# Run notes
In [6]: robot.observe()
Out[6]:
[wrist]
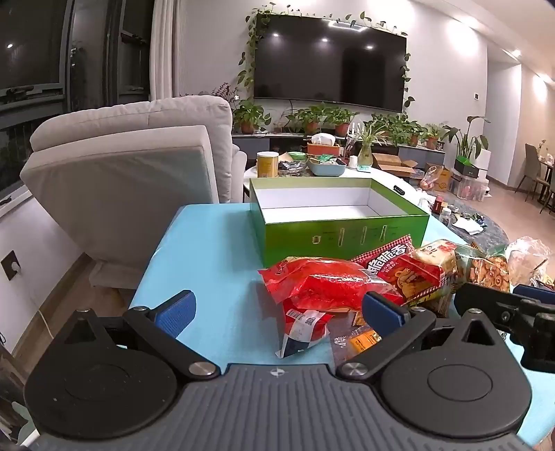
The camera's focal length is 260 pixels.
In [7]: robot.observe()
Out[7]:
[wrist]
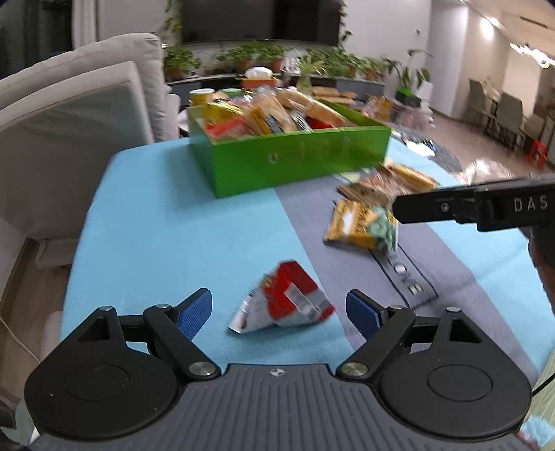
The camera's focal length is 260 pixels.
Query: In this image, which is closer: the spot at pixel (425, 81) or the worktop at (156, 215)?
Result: the worktop at (156, 215)
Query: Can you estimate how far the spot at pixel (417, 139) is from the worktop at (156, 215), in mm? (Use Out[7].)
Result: 1217 mm
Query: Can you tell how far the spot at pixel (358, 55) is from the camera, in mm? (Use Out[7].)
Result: 2416 mm
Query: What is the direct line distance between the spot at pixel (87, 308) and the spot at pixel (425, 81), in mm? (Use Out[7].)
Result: 3677 mm
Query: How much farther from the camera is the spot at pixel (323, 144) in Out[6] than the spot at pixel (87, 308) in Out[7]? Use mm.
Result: 1145 mm
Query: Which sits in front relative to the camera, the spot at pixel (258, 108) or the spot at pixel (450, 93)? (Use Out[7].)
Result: the spot at pixel (258, 108)
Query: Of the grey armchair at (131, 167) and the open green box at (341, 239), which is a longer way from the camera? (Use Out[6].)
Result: the grey armchair
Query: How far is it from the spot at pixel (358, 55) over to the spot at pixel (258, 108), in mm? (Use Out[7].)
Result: 3019 mm
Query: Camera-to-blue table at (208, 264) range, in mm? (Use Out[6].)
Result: 370 mm
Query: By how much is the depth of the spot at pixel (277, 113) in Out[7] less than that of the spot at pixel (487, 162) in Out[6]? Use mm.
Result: 2277 mm
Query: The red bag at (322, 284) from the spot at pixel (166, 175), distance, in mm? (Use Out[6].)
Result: 433 mm
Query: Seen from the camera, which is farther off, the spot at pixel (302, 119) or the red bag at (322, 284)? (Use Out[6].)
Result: the spot at pixel (302, 119)
